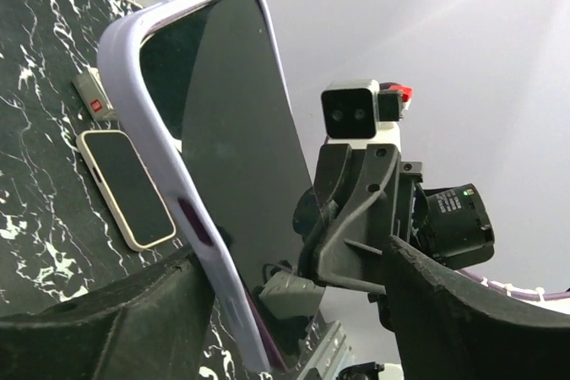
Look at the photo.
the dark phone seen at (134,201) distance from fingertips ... 34.9 cm
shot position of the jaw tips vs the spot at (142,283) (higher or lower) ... higher
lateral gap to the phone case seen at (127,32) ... 3.7 cm left
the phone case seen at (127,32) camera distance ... 7.9 cm
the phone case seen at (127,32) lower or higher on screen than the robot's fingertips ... higher
